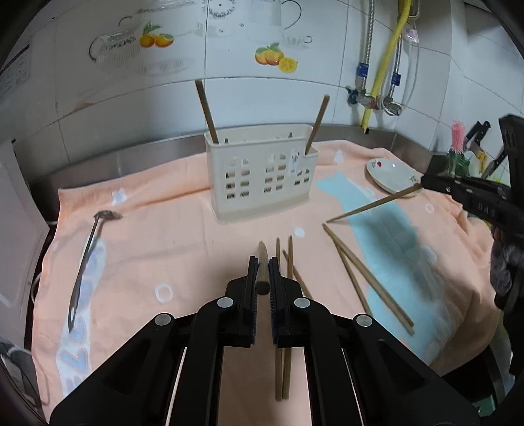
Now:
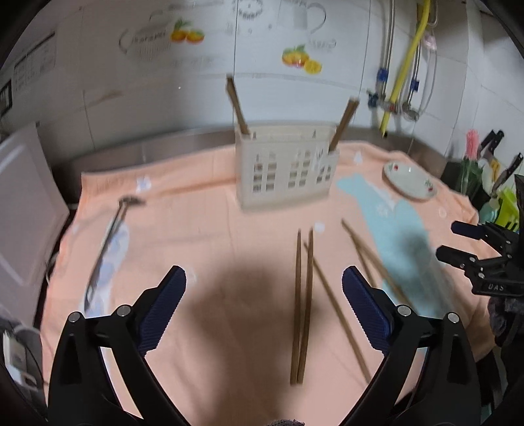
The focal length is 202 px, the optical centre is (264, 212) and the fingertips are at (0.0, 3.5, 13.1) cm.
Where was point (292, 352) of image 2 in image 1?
[275, 365]
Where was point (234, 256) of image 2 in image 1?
[210, 268]
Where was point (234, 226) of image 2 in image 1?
[210, 236]
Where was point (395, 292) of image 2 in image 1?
[383, 297]
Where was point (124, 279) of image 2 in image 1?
[103, 298]
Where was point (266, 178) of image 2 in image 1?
[240, 185]
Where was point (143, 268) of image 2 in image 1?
[120, 285]
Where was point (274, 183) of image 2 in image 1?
[248, 190]
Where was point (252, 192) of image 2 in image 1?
[226, 200]
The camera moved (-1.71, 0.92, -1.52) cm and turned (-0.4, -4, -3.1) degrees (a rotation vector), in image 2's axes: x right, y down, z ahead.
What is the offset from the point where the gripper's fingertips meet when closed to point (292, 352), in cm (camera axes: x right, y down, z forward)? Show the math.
In image 1: (275, 365)
Lens distortion: too large to triangulate
Estimated depth ≈ 19.0 cm
Right of the camera ≈ 3.2 cm
Down from the camera ≈ 16.1 cm
Offset = (right, down, depth) − fingertips = (3.2, 16.1, 19.0) − (0.0, 3.5, 13.1) = (3.2, 12.6, 5.9) cm
If I closed now, would that point be between the fingertips? no
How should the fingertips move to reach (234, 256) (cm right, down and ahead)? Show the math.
In image 1: (210, 268)
Lens distortion: too large to triangulate
Estimated depth ≈ 29.1 cm
Right of the camera ≈ -4.3 cm
Down from the camera ≈ 6.5 cm
Offset = (right, down, depth) − fingertips = (-4.3, 6.5, 29.1) − (0.0, 3.5, 13.1) = (-4.3, 3.0, 16.0) cm
If I closed now, would that point be between the fingertips? no
